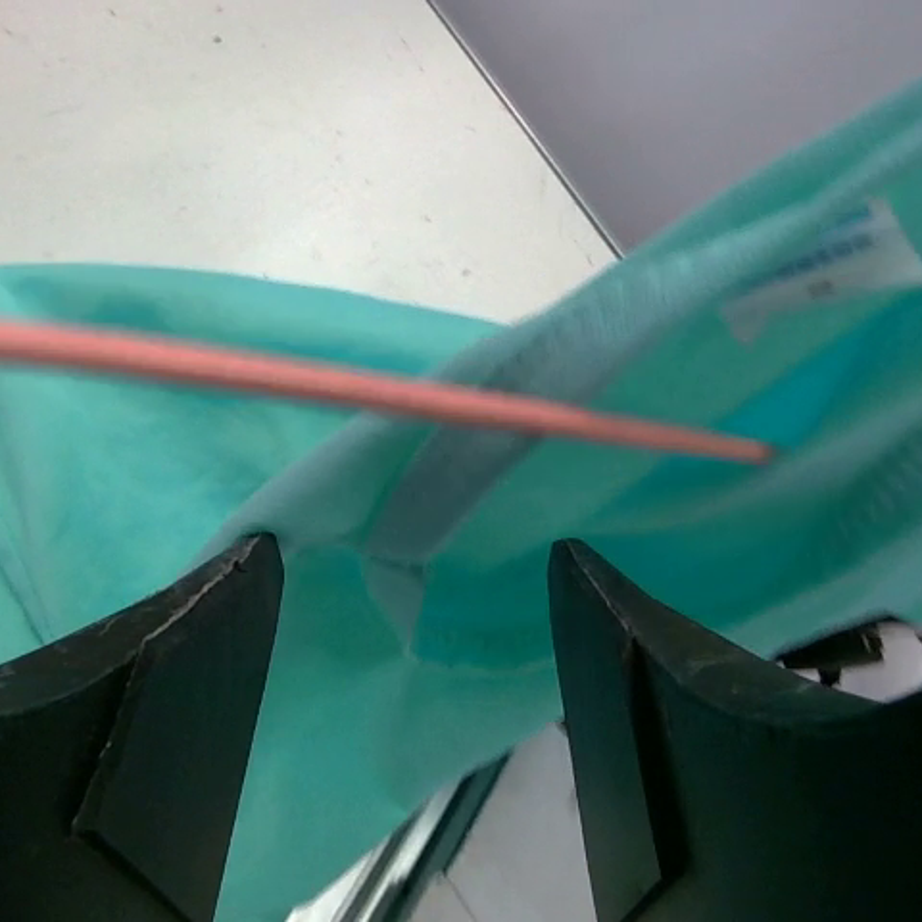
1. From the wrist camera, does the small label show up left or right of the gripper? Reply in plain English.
From what I can see, right.
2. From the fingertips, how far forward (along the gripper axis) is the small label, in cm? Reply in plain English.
Roughly 0.9 cm.
